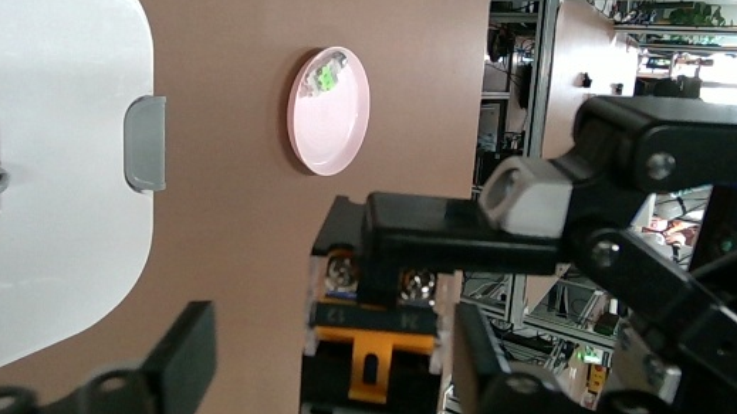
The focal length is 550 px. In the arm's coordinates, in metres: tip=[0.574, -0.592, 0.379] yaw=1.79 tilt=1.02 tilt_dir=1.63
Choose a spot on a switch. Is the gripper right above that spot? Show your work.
Switch: at (371, 335)
Where the gripper would land: (333, 344)
Offset right in the picture ≈ 0.007 m
Offset up in the picture ≈ 0.003 m
Picture right, in the arm's axes = (cos(yaw), sin(yaw)) = (cos(1.79), sin(1.79)) = (-0.217, 0.976)
Picture up, in the arm's axes = (-sin(yaw), cos(yaw)) = (-0.976, -0.217)
Move = offset right × picture right + offset up × picture up = 0.007 × (-0.217, 0.976) + 0.003 × (-0.976, -0.217) = (-0.004, 0.006) m
Goal = tip + move = (0.574, -0.592) + (-0.004, 0.006) = (0.570, -0.586) m
Distance to move = √((-0.004)² + 0.006²) = 0.007 m
Lined up (within 0.02 m)? 0.007 < 0.02, so yes
